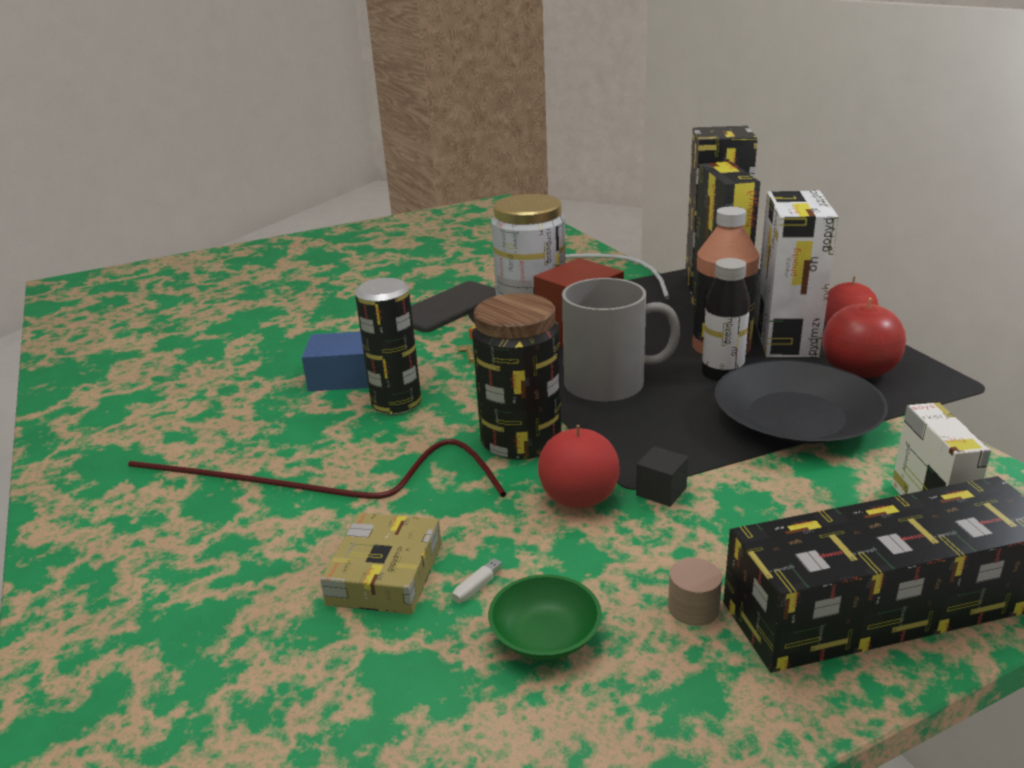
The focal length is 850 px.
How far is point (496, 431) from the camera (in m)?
0.778
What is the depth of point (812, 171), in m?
1.301
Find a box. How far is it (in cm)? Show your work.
Location: (382, 563)
Edges: (333, 557), (431, 567)
Size in the image = sqrt((431 - 333)^2 + (567 - 557)^2) = 99 px
Physical size: about 7.3 cm
Depth = focal length * physical size / size in the image = 850 * 7.3 / 99 = 62.7 cm
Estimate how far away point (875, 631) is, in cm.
56.0
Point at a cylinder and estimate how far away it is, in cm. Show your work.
Location: (694, 591)
Edges: (693, 625), (696, 558)
Size in the image = sqrt((696 - 693)^2 + (625 - 558)^2) = 67 px
Physical size: about 4.6 cm
Depth = focal length * physical size / size in the image = 850 * 4.6 / 67 = 58.4 cm
